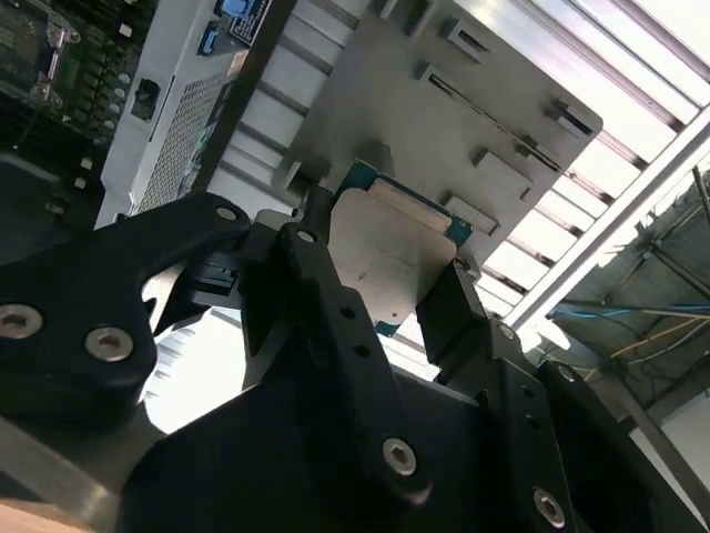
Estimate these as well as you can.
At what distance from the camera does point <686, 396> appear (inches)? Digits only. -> 49.1
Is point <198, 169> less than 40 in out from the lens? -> yes
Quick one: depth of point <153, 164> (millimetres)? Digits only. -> 249
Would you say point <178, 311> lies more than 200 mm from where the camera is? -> no
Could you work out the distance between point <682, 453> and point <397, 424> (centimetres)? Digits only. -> 159.6
